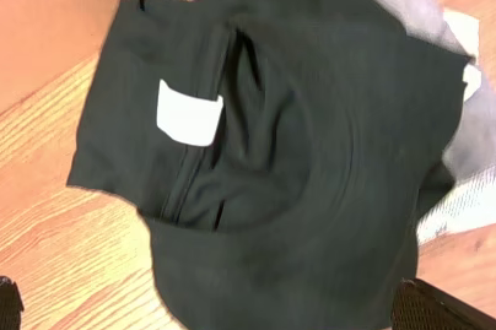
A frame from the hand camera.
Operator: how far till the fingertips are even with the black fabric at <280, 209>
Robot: About 15.0 cm, forward only.
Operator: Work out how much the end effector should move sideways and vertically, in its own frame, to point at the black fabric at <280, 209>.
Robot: Move the gripper 4.8 cm to the right and 7.0 cm down.
